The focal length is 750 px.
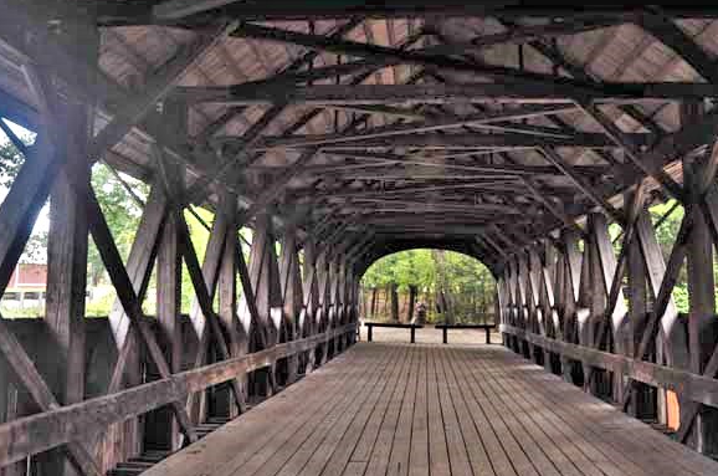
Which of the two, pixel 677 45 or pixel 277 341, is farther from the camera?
pixel 277 341

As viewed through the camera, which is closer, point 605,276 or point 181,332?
point 181,332

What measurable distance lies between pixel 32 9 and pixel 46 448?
7.20 feet

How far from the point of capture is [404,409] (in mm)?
7775

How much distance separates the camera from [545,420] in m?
6.88

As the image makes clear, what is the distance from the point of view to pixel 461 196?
13394 millimetres

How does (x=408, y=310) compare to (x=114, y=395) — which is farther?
(x=408, y=310)

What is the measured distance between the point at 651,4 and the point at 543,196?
628 cm

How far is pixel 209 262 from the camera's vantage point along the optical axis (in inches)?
282

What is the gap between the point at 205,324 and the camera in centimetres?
661

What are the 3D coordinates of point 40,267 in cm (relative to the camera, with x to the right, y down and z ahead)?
(-1482, 139, 3555)

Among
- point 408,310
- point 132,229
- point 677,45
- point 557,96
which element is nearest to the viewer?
point 677,45

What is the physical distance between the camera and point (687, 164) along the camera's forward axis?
6011 mm

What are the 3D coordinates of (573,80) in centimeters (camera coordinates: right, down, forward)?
(154, -114, 532)

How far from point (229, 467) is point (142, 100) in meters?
2.37

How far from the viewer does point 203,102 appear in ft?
19.1

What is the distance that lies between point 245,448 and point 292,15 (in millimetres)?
3194

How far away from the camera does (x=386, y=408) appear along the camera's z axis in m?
7.89

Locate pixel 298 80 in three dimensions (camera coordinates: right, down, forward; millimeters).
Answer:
(-462, -1215, 5777)

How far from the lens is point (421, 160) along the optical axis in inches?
357

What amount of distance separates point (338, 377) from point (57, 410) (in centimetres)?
779

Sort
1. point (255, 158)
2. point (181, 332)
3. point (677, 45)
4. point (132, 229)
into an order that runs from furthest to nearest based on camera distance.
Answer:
point (132, 229) > point (255, 158) > point (181, 332) > point (677, 45)

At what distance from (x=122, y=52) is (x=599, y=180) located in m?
5.82
